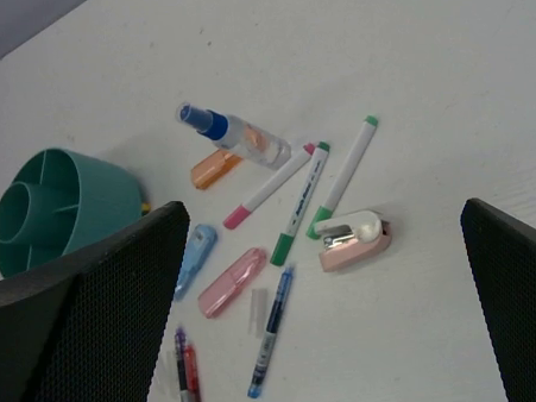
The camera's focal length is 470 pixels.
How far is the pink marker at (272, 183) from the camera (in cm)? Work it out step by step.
Actual size ≈ 12.2 cm
Edges: (226, 227), (313, 146)
Size in the image = √((313 − 226)² + (227 − 146)²) = 119 px
Depth = focal length × actual size ÷ size in the image = 470 × 12.2 ÷ 119 = 48.2 cm
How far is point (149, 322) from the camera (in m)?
0.117
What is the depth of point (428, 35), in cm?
42.9
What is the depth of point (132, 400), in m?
0.107
